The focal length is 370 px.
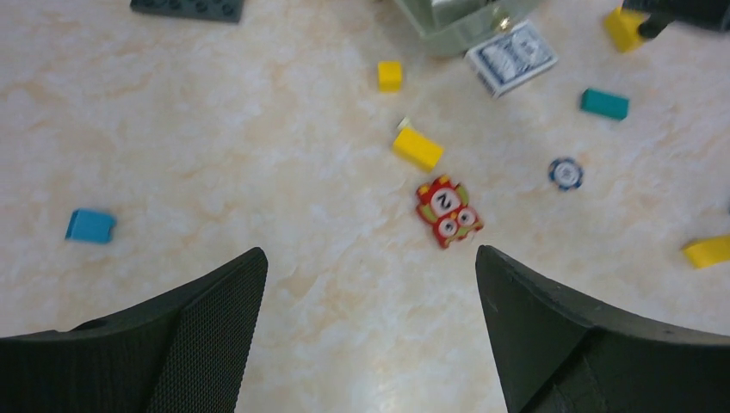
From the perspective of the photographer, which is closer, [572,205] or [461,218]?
[461,218]

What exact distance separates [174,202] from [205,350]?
0.351 metres

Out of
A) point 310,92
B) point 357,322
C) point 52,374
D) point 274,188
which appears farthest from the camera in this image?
point 310,92

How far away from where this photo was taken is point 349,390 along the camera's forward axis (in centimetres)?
36.0

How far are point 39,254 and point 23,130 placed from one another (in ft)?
0.478

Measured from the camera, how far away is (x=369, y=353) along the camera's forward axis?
1.210 ft

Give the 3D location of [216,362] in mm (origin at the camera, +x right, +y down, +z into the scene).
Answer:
(-42, 42, 100)

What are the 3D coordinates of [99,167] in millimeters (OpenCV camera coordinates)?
(-299, -43, 404)

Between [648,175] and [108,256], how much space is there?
0.602m

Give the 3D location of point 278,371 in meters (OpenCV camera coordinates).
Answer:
(-0.091, 0.161, 0.361)

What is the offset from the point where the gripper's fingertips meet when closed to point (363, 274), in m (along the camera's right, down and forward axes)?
(-0.008, 0.052, 0.238)

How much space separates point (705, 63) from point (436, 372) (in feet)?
1.666

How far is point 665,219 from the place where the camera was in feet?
1.357

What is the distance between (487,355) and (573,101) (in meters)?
0.313

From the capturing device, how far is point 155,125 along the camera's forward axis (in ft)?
1.373

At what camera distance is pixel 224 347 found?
0.346 feet

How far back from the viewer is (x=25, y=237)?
0.383 meters

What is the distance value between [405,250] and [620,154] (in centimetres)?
27.9

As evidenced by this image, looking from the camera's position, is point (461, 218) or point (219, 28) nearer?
point (461, 218)

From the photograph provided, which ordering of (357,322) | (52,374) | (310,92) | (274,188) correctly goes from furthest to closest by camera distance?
(310,92)
(274,188)
(357,322)
(52,374)

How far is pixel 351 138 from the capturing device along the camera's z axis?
1.390ft

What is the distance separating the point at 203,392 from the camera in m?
0.093

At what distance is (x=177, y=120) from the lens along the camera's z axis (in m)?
0.421

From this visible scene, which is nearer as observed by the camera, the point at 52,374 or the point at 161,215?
the point at 52,374

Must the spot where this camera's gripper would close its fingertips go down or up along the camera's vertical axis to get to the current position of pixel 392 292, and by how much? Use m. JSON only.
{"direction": "down", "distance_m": 0.070}

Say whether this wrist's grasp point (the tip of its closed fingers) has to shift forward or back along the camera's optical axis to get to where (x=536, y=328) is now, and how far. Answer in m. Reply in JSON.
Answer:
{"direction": "back", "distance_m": 0.055}

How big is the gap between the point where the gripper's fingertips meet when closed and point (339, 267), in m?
0.245
